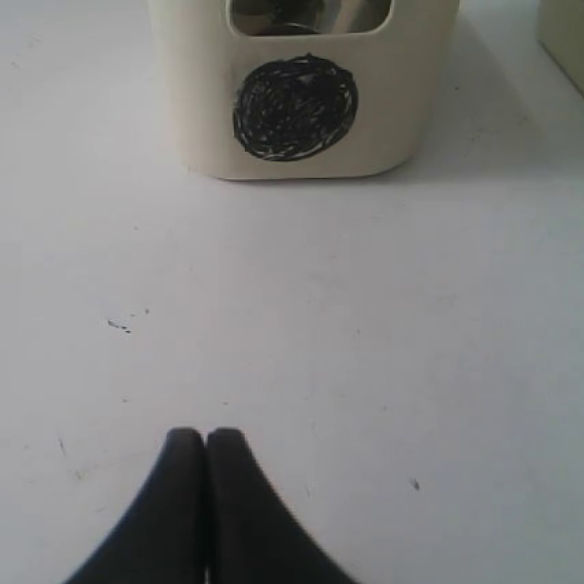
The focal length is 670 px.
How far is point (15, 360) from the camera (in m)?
0.305
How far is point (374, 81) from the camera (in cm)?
34.7
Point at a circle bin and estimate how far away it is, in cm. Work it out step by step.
Pixel: (276, 96)
Edges: (167, 89), (434, 89)
Size in the image = 434 - 167 = 267 px
Physical size ≈ 14.3 cm
Depth = focal length * physical size / size in the image = 670 * 14.3 / 267 = 35.9 cm
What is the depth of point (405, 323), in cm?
31.4
